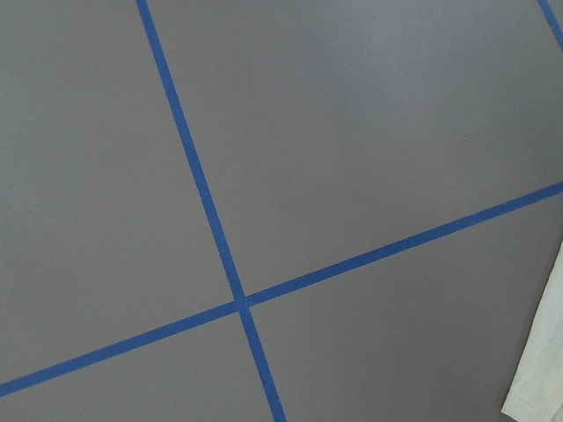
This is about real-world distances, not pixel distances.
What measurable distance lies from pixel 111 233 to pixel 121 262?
2.9cm

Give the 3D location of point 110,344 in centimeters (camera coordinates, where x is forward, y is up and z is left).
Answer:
(35.7, -11.4, 15.0)

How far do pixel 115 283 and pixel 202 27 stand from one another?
0.860ft

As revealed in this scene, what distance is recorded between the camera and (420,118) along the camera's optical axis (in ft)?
1.33

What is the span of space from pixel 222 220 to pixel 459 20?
32.1cm

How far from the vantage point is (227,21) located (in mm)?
412

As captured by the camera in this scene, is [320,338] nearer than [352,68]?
Yes

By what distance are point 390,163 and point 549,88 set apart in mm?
189

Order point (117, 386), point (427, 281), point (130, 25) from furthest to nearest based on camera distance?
point (130, 25), point (427, 281), point (117, 386)

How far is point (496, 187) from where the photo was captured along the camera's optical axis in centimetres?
39.8

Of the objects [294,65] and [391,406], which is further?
[294,65]

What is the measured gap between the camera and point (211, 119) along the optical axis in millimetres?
395

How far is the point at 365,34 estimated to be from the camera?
41.7cm

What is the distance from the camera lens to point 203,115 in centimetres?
39.5

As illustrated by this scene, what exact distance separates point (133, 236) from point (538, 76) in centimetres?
43.4

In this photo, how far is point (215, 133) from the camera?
393 mm

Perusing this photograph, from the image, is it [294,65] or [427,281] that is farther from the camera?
[294,65]

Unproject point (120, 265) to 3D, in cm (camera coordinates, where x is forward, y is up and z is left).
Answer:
(36.8, -4.7, 14.6)

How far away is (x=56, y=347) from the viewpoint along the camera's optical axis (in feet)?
1.16

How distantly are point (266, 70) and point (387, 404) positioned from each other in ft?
1.09

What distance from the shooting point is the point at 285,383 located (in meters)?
0.36

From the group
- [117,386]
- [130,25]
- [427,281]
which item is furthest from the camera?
[130,25]

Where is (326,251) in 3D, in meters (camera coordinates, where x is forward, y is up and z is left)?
(0.380, -0.036, -0.042)
